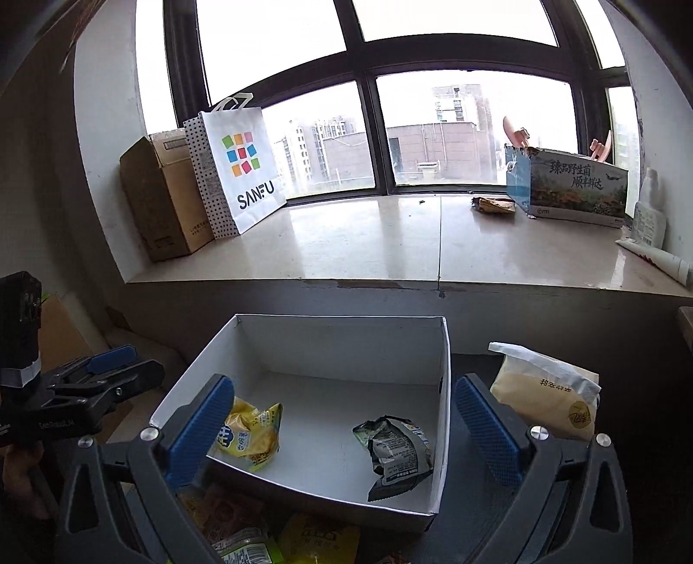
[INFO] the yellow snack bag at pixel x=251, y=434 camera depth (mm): 260
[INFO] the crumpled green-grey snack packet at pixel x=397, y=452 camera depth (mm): 206
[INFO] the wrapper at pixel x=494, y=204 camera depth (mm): 503
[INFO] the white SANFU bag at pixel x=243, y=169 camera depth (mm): 750
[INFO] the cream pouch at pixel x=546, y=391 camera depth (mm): 195
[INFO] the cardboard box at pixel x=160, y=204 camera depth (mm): 621
